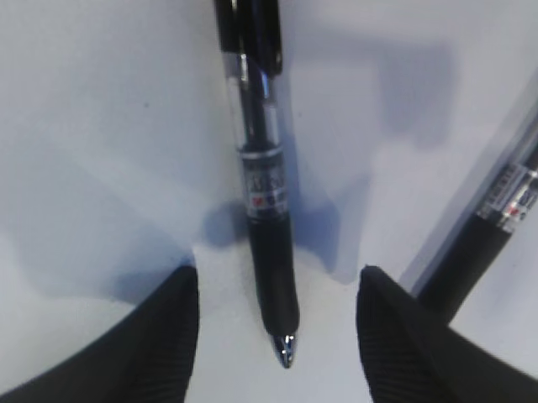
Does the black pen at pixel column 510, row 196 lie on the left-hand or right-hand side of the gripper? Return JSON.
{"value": "right"}
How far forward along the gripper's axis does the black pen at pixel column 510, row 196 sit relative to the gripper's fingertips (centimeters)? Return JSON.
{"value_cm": 1.4}
